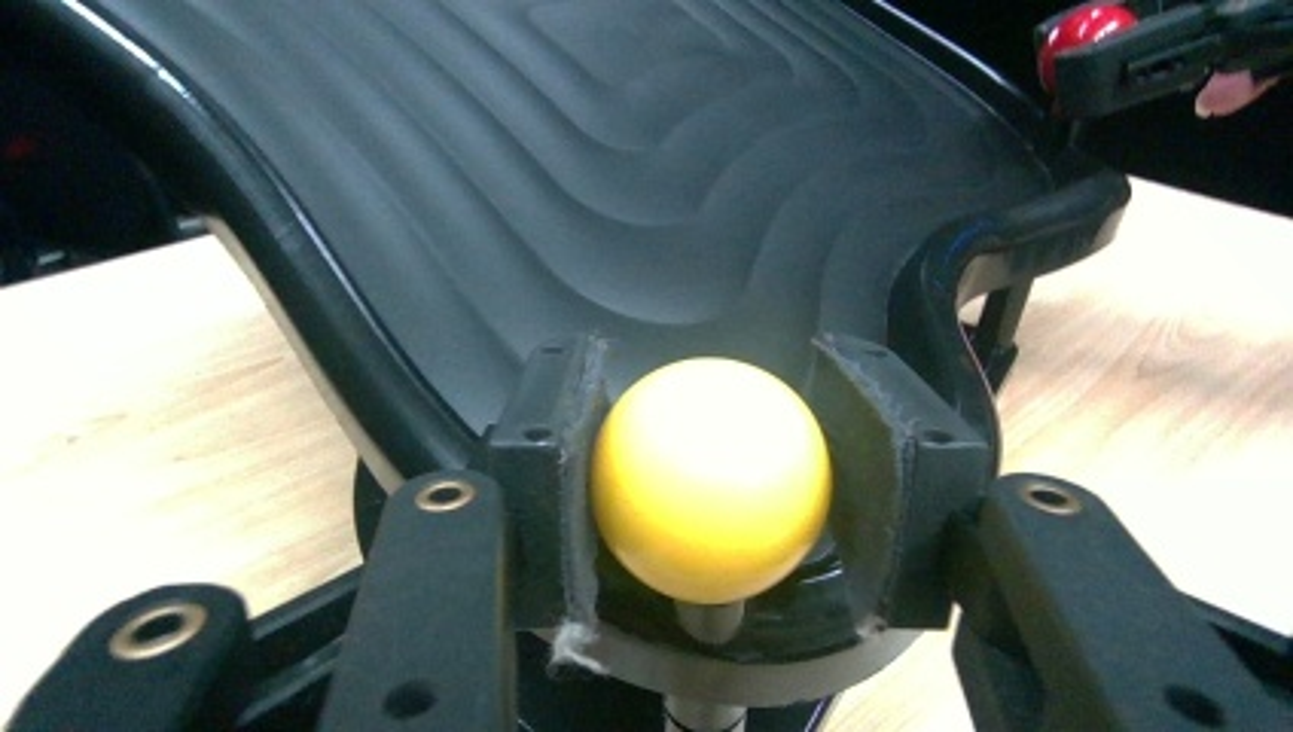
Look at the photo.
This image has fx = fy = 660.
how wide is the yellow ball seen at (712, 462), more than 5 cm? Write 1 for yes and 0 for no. 0
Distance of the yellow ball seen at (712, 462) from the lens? 78 mm
